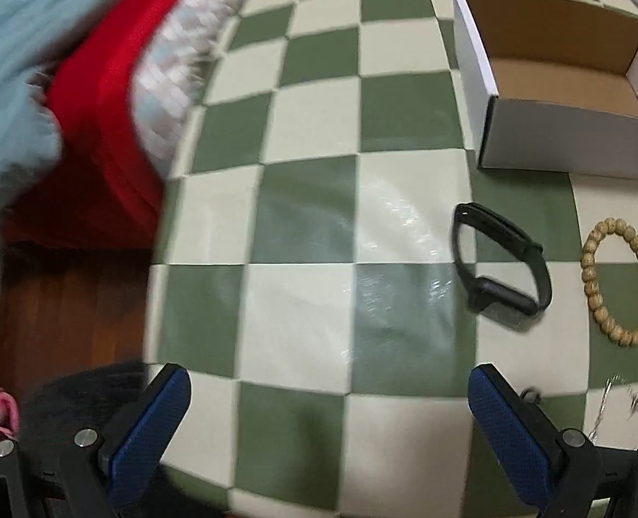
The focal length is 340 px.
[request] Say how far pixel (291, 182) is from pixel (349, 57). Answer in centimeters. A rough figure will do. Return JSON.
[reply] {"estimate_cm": 13}
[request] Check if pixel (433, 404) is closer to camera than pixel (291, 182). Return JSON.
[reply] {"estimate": true}
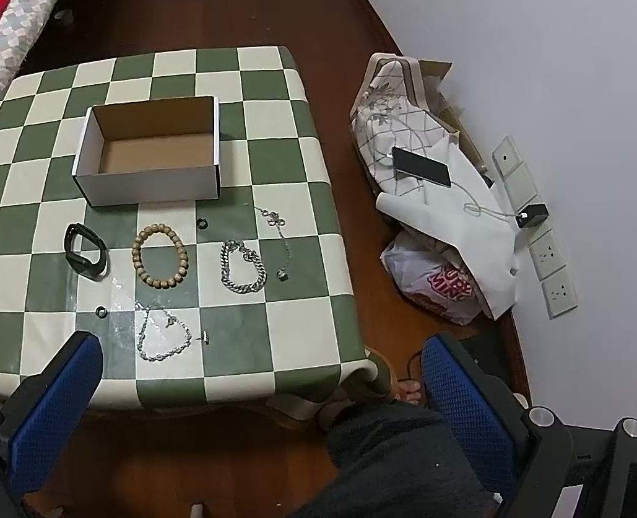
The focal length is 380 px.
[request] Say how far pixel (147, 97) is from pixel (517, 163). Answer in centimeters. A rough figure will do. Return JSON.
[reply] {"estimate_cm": 81}
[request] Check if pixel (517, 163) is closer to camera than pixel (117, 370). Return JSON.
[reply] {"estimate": false}
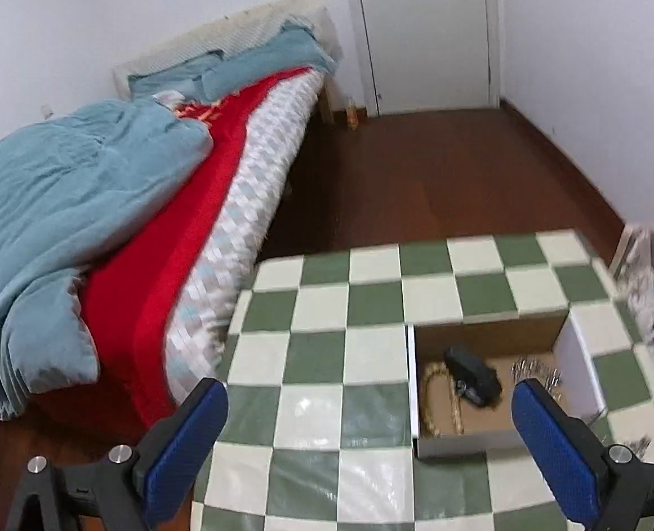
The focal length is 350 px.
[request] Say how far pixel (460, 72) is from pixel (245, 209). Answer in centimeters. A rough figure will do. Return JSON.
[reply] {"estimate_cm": 193}
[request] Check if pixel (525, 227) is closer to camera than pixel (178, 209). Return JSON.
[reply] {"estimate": false}
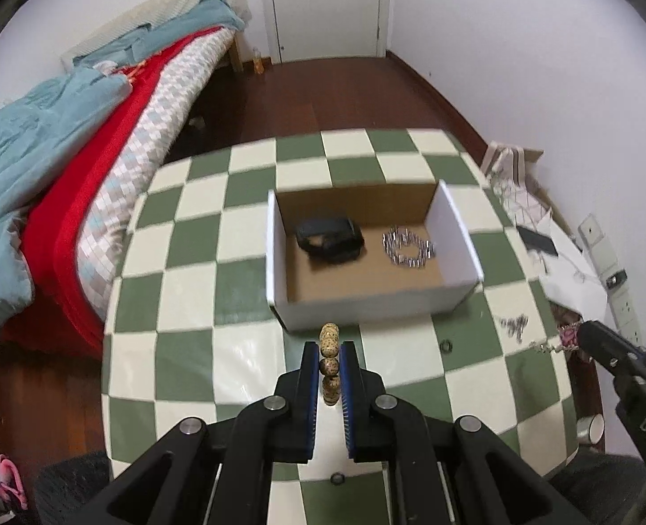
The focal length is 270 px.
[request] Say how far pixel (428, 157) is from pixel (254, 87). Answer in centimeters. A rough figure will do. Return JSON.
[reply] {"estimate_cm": 160}
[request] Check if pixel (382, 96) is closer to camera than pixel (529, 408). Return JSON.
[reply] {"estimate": false}
